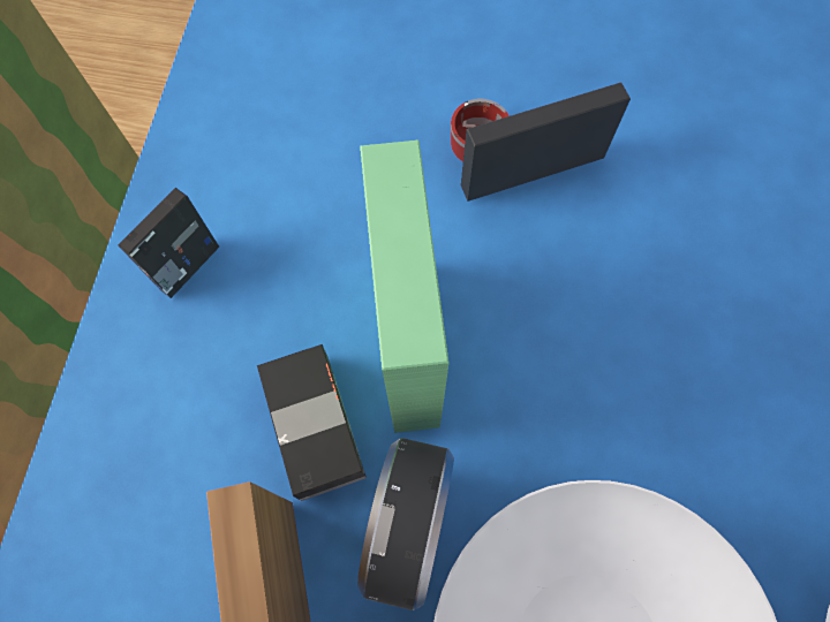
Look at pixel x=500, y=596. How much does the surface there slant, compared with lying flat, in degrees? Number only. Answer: 34
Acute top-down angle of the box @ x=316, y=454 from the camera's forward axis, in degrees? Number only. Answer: 18
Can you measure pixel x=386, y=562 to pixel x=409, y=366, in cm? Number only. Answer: 10.5
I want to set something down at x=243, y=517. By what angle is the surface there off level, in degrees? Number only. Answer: 0
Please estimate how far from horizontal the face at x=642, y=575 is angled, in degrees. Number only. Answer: 33
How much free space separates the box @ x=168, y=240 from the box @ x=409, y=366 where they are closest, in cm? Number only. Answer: 11.2
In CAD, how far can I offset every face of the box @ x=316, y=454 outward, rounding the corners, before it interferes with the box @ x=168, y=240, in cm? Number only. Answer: 8.8
